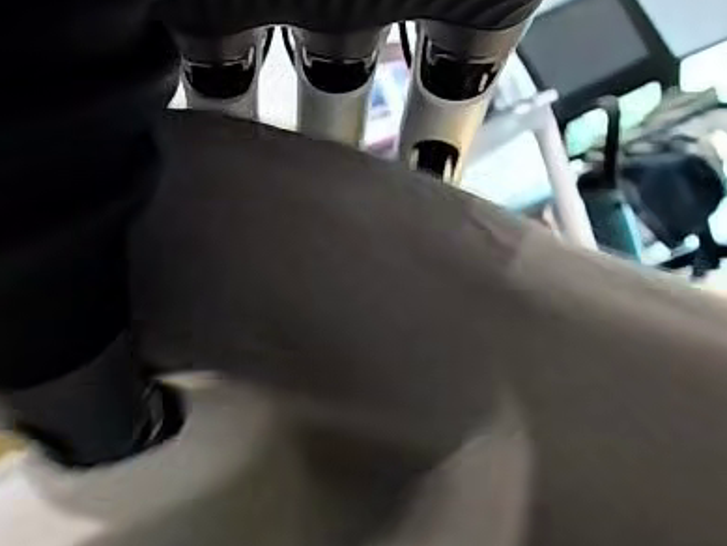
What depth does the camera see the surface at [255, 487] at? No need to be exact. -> 11 cm
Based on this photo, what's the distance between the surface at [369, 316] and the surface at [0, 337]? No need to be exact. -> 5 cm
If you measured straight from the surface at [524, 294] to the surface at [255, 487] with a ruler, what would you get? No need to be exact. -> 6 cm
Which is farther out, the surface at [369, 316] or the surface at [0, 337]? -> the surface at [369, 316]
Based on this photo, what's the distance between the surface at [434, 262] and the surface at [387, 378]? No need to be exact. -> 2 cm
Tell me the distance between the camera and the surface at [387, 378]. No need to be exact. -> 9 cm
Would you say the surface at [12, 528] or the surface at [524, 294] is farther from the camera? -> the surface at [12, 528]
